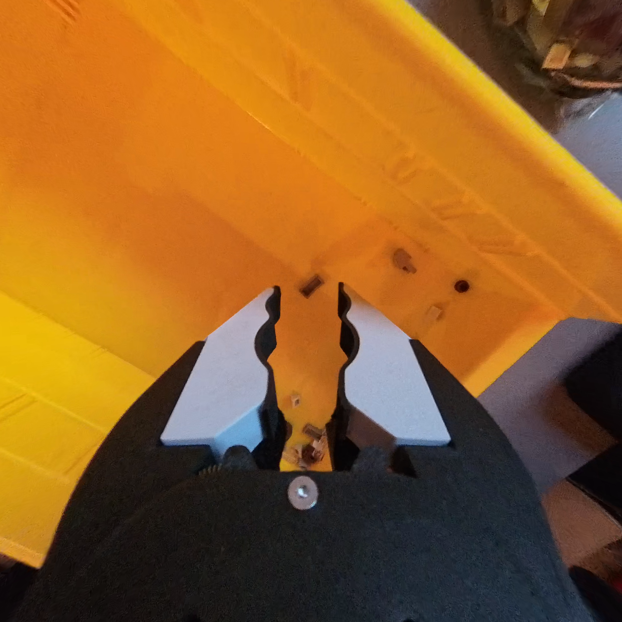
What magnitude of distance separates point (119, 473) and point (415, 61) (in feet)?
0.359

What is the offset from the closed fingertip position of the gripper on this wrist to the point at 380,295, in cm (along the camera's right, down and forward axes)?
(4.6, 0.4, 1.9)

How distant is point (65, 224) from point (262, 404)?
0.185 m

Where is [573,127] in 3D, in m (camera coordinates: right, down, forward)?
(0.141, -0.099, 0.140)

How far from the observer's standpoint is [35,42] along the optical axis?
0.413 feet

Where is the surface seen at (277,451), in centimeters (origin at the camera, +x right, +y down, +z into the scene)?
(-2.5, 10.6, 19.7)

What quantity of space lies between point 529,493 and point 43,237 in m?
0.255

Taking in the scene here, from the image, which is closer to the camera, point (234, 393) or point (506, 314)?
point (234, 393)

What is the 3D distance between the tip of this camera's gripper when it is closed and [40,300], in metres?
0.186

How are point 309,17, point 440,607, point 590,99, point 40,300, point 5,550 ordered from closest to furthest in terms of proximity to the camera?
point 440,607
point 309,17
point 5,550
point 590,99
point 40,300

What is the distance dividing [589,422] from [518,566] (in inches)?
9.21

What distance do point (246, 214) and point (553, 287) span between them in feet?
0.504

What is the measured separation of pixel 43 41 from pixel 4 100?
1.37 inches

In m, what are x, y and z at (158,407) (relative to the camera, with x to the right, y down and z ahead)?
(-0.041, 0.026, 0.071)

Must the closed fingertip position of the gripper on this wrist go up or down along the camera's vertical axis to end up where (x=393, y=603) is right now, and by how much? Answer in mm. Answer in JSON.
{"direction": "down", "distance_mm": 57}

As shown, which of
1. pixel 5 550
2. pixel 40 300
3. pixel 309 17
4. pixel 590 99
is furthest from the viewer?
pixel 40 300

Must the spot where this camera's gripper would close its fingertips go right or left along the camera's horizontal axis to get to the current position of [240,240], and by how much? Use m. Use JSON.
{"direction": "left", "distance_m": 0.044}

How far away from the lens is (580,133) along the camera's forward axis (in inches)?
5.56

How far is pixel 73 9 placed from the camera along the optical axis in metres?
0.128

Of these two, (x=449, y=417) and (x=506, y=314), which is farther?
(x=506, y=314)

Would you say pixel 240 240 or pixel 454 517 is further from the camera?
pixel 240 240

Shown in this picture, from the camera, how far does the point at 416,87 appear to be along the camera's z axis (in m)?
0.061

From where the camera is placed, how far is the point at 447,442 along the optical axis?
0.062 m

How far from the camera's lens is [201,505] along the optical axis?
4.9 centimetres

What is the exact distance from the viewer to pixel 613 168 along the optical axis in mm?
146

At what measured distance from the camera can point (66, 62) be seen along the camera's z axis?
0.137 m

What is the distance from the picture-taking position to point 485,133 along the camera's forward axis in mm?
61
